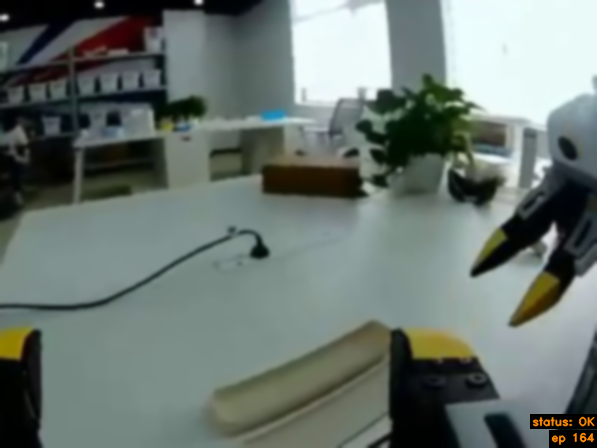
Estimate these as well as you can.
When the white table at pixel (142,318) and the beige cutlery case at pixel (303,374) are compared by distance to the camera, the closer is the beige cutlery case.
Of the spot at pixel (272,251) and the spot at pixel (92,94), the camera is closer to the spot at pixel (272,251).
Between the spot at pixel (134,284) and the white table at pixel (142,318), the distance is 0.108 meters.
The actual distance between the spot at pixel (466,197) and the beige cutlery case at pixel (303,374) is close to 0.844 meters.
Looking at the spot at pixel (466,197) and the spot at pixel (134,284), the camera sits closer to the spot at pixel (134,284).
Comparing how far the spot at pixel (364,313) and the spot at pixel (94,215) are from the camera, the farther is the spot at pixel (94,215).
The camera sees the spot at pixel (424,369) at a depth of 0.091 meters.
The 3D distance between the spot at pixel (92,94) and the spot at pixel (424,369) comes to 5.908 meters.
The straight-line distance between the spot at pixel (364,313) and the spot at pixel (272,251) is 0.258 meters.
